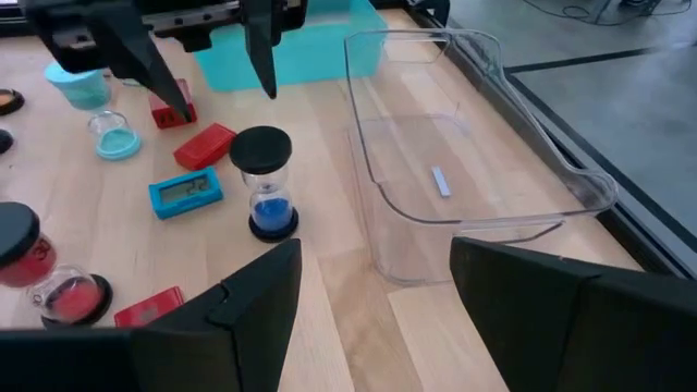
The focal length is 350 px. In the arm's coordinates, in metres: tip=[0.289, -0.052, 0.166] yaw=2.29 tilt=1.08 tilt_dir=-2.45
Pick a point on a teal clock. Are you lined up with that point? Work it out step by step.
Teal clock: at (186, 191)
Going straight down, the gripper lands: below the picture
Error right in the picture ~ -0.159 m
Error up in the picture ~ 0.171 m
Picture right, in the arm's axes = (cos(yaw), sin(yaw)) = (cos(2.29), sin(2.29)) = (-0.659, 0.752)
Picture up, in the arm's axes = (-sin(yaw), cos(yaw)) = (-0.752, -0.659)
Move = error right * picture right + error up * picture up = -0.159 * (-0.659, 0.752) + 0.171 * (-0.752, -0.659) = (-0.024, -0.232) m
Target = tip + move = (0.289, -0.052) + (-0.024, -0.232) = (0.265, -0.284) m
Distance to move = sqrt((-0.024)**2 + (-0.232)**2) = 0.233 m
Lined up (within 0.02 m)? 0.233 >= 0.02, so no
